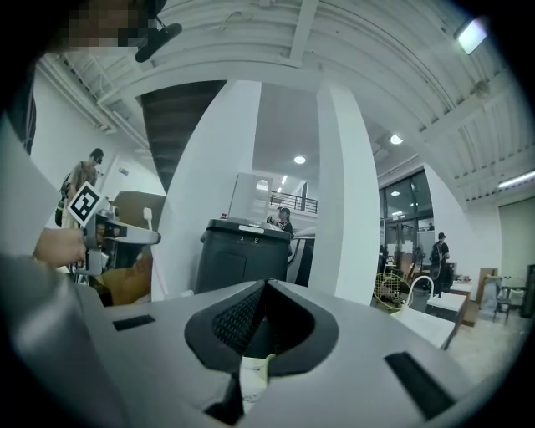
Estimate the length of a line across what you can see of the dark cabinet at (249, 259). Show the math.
True size ~ 50.8 cm
Edges: (201, 253), (287, 264)
Apparent size = sqrt((287 - 201)**2 + (264 - 253)**2) = 87 px
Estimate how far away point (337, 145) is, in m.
0.527
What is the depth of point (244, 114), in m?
1.441
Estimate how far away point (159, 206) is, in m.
0.571
